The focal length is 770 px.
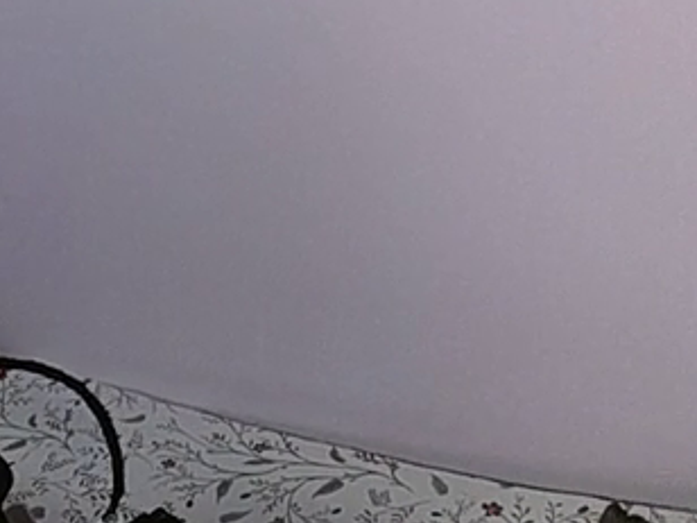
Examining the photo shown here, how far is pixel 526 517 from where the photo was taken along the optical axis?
0.633m

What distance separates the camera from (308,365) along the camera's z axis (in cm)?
72.6

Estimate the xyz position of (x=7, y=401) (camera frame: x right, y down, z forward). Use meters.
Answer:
(-0.395, 0.172, 0.838)

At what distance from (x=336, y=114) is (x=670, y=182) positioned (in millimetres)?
263

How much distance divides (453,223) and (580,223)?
0.101 m

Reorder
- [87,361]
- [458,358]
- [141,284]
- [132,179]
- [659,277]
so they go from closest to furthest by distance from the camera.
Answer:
[659,277] < [458,358] < [132,179] < [141,284] < [87,361]

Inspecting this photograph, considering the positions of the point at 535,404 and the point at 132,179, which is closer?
the point at 535,404

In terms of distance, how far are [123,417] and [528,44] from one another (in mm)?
567

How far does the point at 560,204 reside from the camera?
0.564 meters

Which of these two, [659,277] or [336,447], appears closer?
[659,277]

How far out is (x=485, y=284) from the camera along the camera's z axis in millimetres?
618

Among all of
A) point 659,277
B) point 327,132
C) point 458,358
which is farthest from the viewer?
point 458,358

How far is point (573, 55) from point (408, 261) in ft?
0.714

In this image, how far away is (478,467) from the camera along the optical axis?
2.298ft

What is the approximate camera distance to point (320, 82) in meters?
0.597

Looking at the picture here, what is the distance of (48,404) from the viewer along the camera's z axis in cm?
83.3

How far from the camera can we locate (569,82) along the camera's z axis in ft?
1.714

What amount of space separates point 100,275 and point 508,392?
0.434 m

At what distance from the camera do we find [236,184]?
67.1cm

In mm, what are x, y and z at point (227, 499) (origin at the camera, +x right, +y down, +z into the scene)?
(-107, 220, 685)

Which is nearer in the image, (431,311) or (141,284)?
(431,311)

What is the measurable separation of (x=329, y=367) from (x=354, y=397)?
3.7 centimetres

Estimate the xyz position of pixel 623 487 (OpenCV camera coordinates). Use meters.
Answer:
(0.248, 0.204, 0.646)
